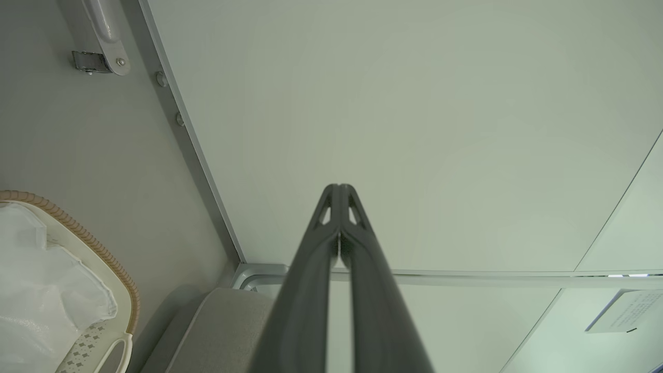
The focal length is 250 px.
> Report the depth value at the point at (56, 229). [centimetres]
Somewhere near 30.3 centimetres.
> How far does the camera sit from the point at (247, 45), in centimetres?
The camera is 52.3 centimetres from the point at (247, 45).
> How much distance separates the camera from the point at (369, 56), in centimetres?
Looks like 51.2 centimetres.
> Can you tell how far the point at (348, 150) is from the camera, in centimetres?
About 63.3 centimetres from the camera.
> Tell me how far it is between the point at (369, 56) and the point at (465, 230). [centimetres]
approx 55.3 centimetres
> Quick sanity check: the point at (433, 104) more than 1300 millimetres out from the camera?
No.
